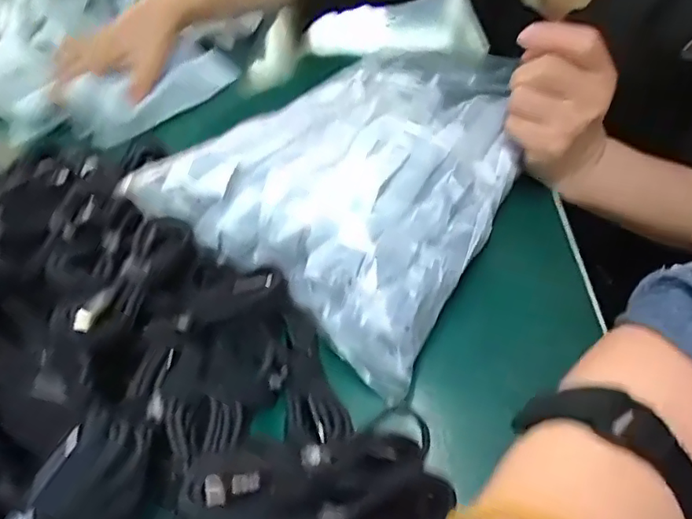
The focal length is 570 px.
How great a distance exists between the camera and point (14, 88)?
0.548m

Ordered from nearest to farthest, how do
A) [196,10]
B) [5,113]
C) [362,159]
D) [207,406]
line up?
1. [207,406]
2. [362,159]
3. [5,113]
4. [196,10]

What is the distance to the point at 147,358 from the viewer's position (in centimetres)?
30.9

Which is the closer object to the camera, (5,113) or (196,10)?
(5,113)

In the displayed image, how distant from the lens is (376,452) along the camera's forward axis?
0.265 meters

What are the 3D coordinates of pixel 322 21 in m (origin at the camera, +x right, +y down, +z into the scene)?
(-0.028, -0.282, 0.677)

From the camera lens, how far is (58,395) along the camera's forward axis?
0.264 metres

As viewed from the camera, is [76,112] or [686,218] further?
[76,112]

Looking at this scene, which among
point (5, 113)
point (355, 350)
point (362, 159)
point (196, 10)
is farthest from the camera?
point (196, 10)

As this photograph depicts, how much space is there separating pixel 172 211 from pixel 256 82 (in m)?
0.440

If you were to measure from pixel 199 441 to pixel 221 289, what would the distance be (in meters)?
0.091

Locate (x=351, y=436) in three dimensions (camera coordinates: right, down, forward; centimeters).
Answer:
(0.2, 8.5, 27.4)

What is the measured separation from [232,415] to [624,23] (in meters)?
0.435

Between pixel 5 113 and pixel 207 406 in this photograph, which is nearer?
pixel 207 406

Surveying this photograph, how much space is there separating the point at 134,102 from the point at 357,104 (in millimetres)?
271

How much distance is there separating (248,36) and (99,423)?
56.3 cm

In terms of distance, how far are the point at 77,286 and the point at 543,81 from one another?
0.310 metres

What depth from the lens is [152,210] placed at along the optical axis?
38.1 cm

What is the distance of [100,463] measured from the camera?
0.236 m

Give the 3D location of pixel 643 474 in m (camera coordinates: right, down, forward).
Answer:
(0.104, 0.075, 0.198)

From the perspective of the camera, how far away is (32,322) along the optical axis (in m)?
0.296

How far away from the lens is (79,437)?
24.2cm

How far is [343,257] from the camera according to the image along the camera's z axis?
0.320 metres
